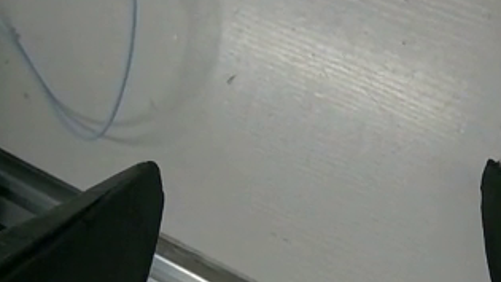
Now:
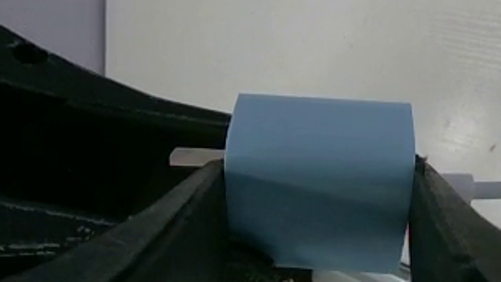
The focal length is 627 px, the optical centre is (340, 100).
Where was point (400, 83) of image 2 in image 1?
out of view
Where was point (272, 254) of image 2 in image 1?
moved
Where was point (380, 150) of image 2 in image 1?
moved
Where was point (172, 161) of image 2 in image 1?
moved
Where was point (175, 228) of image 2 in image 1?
on the gripper
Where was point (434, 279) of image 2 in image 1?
on the gripper
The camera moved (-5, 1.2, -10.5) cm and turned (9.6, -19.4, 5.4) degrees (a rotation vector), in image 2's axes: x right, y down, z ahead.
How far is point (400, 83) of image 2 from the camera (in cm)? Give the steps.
Match in image 1: out of view, so can't triangulate
Estimated depth: about 49.3 cm
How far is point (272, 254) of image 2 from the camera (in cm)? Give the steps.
Match in image 1: it moved, so can't triangulate
Estimated depth: about 14.9 cm
